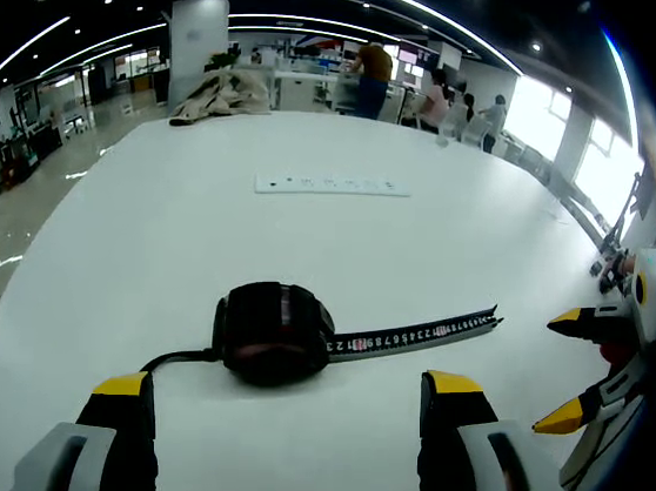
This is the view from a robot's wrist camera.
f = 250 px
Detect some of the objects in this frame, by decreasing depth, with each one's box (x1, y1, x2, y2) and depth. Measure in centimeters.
white chair: [332, 72, 360, 113]; 265.7 cm
white chair: [461, 115, 491, 147]; 253.0 cm
white chair: [437, 102, 468, 146]; 233.8 cm
beige cloth: [169, 69, 269, 126]; 77.4 cm
white power strip: [255, 175, 410, 197]; 42.1 cm
black tape measure: [142, 282, 502, 384]; 14.6 cm

